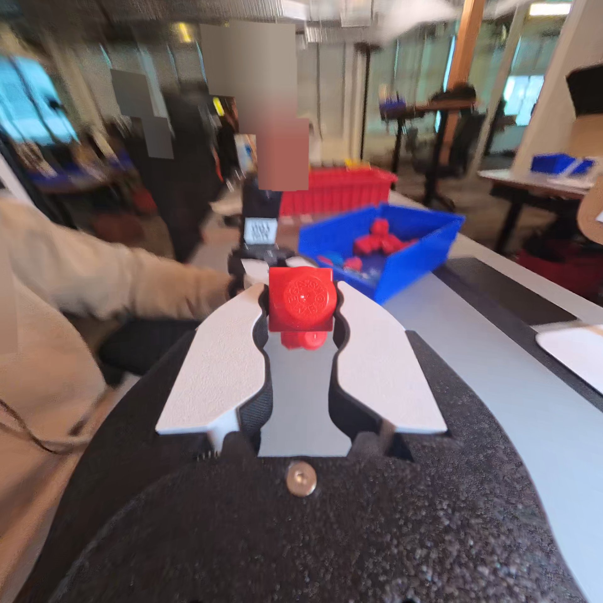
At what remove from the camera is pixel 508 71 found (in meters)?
4.136

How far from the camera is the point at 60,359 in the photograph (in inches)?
11.56

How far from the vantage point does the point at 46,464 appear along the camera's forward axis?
0.804ft

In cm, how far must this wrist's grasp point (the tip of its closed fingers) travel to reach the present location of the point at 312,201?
76.6

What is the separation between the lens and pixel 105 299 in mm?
392

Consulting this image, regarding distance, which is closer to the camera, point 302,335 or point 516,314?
point 302,335

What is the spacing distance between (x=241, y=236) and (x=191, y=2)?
6.182m

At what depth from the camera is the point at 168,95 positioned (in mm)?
4578

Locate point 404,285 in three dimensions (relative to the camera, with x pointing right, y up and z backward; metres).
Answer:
(0.198, 0.032, -0.489)

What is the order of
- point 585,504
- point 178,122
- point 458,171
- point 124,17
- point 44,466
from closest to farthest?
1. point 585,504
2. point 44,466
3. point 458,171
4. point 178,122
5. point 124,17

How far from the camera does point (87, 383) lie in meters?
0.315

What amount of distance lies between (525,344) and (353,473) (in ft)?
1.451

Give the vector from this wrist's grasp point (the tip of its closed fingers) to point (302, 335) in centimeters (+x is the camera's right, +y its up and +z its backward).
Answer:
(0.1, -2.9, -1.2)

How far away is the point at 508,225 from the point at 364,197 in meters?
1.987

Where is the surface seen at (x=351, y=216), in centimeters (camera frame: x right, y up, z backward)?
(11.9, 20.1, -60.1)

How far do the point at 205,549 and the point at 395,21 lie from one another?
22.904 feet

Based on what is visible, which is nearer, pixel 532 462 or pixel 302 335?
pixel 302 335

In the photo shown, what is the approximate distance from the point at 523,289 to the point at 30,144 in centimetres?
486.0

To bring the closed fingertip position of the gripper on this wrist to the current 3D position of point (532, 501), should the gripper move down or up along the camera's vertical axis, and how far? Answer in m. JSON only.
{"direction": "down", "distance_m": 0.048}

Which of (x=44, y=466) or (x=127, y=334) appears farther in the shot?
(x=127, y=334)

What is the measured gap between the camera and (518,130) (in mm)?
4588

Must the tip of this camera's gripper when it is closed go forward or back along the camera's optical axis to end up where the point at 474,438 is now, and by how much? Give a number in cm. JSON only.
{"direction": "back", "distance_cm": 8.4}

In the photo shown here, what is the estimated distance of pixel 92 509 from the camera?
49mm

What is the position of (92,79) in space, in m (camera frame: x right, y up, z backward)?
(-3.696, 3.919, -4.474)

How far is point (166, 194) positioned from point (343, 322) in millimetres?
1287

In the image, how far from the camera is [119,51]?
4368 millimetres

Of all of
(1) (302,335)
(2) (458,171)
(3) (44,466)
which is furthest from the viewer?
(2) (458,171)
